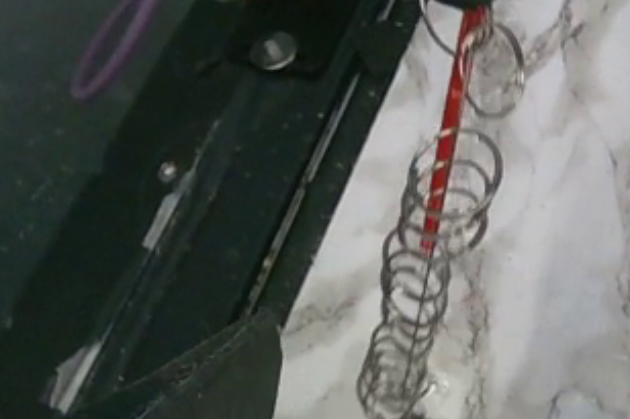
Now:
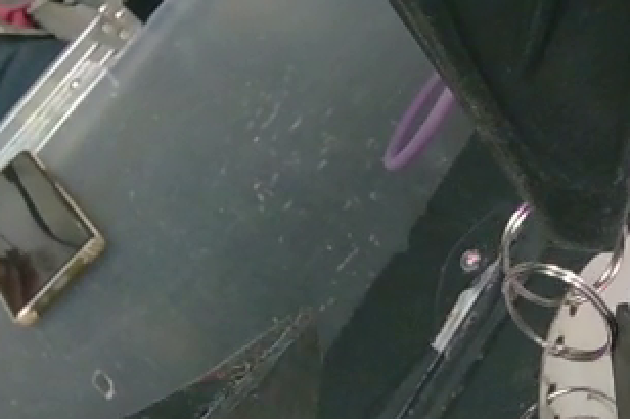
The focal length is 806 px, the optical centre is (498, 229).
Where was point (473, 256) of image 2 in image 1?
[170, 167]
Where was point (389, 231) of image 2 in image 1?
[81, 160]
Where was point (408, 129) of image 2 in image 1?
[85, 71]
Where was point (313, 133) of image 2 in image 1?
out of view
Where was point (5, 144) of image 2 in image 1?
out of view
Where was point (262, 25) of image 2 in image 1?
out of view
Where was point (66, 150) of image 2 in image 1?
out of view
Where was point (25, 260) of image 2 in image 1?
out of view
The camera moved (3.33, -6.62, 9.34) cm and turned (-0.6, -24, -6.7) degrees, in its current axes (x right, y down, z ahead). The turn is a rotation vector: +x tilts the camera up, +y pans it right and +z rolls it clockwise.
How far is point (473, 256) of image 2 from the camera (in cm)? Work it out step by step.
In image 1: (170, 167)
Lens distortion: small
Without the rotation = (170, 167) rotated by (0.6, 24, 6.7) degrees = (532, 147)
Shift in y = 147 - 256 = -109 px
Pixels from centre = 147 - 229 = -82 px
Depth = (focal length · move down - pixels from centre · move ahead) / shift = (806 · (-6.62) - (-82) · 9.34) / (-109) = (-5335.72 - (-765.88)) / (-109) = -4569.84 / (-109) = 41.9 cm
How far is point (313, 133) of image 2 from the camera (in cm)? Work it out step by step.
In image 1: out of view, so can't triangulate
Depth by eye ≈ 52.3 cm
